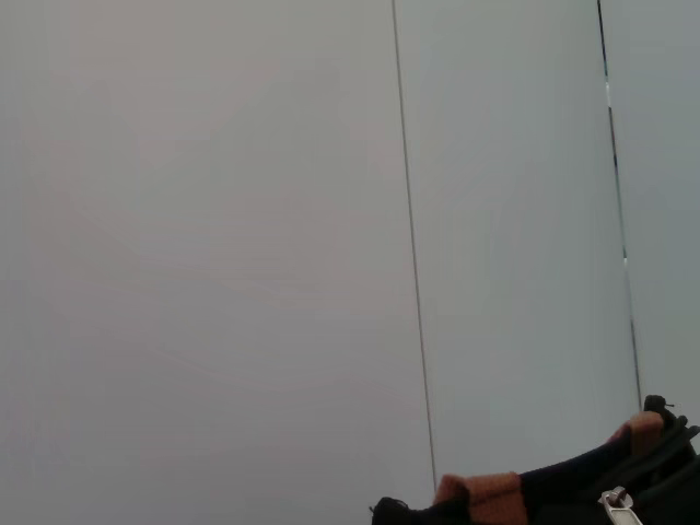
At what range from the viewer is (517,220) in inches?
24.44

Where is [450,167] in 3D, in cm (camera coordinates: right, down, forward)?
(8.9, -8.1, 55.5)

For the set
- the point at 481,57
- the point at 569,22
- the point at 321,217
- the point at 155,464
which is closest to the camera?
the point at 155,464

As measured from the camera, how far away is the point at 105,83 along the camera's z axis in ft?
1.165

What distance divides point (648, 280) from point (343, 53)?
1.586 ft

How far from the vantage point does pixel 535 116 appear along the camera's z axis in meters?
0.661

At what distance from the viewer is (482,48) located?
606 millimetres

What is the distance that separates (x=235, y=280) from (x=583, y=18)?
1.864ft

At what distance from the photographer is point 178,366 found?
1.201 ft

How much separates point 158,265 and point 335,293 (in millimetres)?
130

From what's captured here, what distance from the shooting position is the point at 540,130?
667mm

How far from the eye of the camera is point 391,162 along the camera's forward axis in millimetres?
503

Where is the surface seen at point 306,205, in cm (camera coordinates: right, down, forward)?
(-2.4, -4.0, 44.0)

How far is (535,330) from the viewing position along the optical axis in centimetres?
62.4

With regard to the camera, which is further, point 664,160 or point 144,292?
point 664,160

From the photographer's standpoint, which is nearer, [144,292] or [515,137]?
[144,292]

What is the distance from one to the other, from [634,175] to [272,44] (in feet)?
1.670

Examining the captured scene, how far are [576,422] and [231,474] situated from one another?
41.0 cm

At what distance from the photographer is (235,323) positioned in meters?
0.394

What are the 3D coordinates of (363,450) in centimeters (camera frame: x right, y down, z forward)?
(1.4, 12.6, 45.4)

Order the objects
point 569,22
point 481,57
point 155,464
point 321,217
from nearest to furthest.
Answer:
point 155,464 < point 321,217 < point 481,57 < point 569,22

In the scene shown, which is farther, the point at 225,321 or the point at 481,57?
the point at 481,57

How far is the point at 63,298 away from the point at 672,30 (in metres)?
0.695
